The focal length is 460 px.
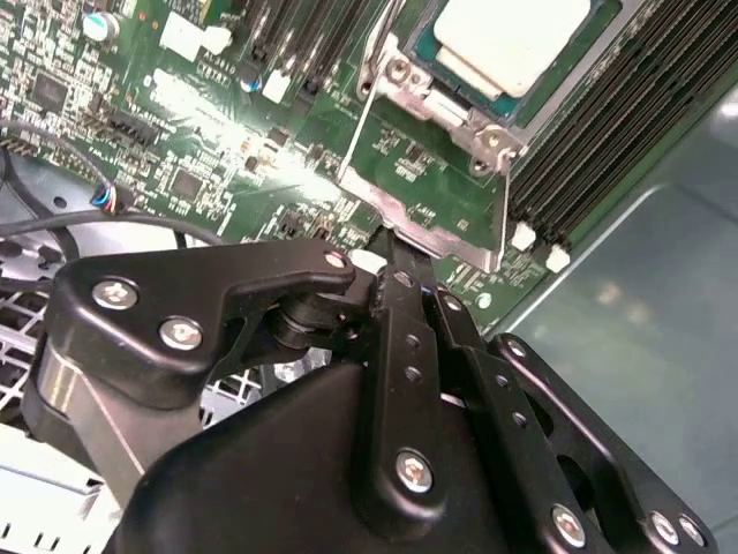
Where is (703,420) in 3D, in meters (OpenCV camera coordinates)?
(0.099, 0.043, 0.133)

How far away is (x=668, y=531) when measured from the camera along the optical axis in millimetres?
79

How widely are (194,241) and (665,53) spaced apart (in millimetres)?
212

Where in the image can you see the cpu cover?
[444, 230]

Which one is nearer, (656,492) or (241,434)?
(241,434)

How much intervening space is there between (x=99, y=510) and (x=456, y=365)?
164 mm

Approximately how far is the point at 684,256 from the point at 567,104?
71mm

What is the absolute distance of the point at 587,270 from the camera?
0.663 ft

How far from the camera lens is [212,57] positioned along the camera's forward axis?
0.168m

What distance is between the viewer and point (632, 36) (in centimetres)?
16.5

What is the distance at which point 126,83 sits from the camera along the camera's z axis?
0.172 m

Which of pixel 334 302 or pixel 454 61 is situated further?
pixel 454 61

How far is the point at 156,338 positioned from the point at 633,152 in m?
0.195

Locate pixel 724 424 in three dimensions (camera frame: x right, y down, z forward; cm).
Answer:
(10.1, 4.2, 12.8)

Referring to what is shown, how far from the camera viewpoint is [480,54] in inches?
6.35

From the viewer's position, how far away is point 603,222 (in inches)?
8.03

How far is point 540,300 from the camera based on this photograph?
22.0 cm

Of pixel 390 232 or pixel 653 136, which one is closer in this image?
pixel 390 232
